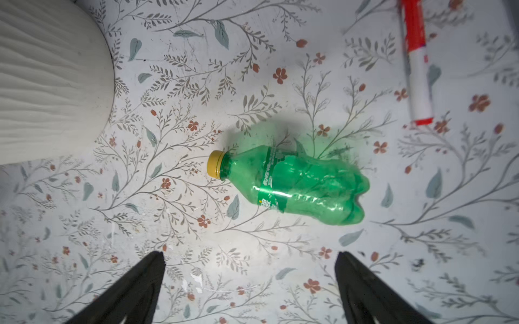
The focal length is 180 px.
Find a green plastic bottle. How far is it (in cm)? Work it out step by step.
Location: (298, 185)
Edge pixels: (207, 164), (358, 197)
Apparent size = √((358 - 207)² + (197 - 164)²) = 155 px
Physical size ≈ 15.3 cm
Distance = focal length · physical size / apparent size = 180 · 15.3 / 155 = 17.8 cm
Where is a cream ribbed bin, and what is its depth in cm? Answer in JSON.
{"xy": [47, 84], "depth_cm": 19.3}
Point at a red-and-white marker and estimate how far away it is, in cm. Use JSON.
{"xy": [416, 70], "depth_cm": 17.6}
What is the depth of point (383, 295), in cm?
6.8
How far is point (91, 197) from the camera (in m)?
0.30
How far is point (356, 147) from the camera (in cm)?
20.6
